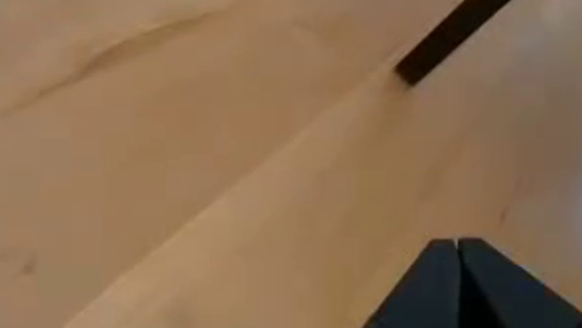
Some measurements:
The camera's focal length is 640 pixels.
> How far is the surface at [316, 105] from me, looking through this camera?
21.5cm
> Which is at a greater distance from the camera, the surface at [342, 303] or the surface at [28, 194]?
the surface at [342, 303]
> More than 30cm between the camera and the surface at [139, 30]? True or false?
false
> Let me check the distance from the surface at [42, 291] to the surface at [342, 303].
7.6cm
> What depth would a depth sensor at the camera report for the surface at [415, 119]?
23.8cm
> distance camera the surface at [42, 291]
14.5cm
